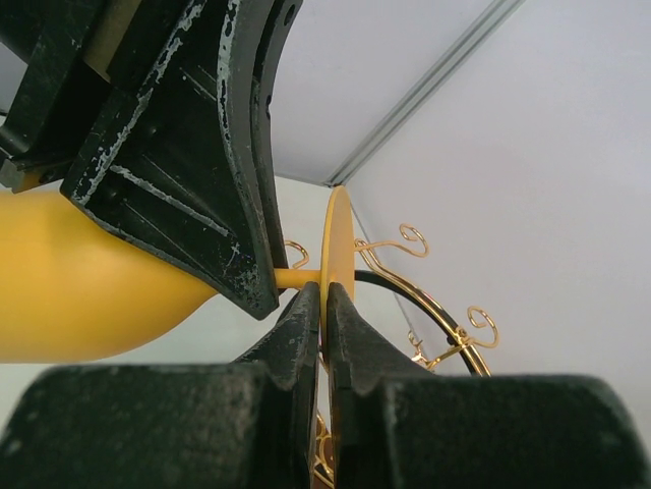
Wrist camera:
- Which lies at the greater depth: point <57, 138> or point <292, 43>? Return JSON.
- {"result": "point <292, 43>"}
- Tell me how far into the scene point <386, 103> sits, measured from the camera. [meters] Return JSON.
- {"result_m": 0.875}
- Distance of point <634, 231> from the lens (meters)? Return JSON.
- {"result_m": 0.594}
